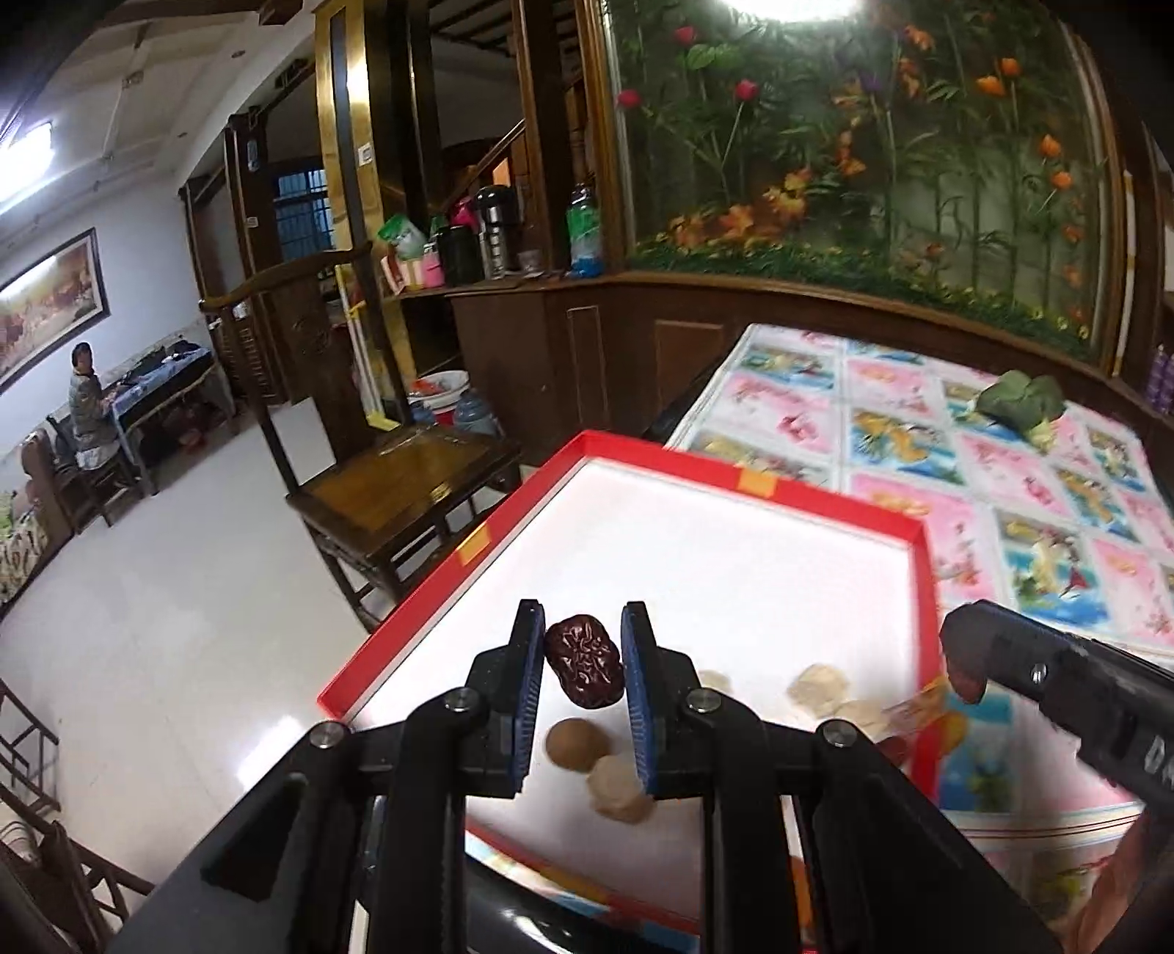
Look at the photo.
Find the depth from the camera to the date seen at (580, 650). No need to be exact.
11 centimeters.

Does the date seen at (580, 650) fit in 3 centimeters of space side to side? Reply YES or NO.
YES.

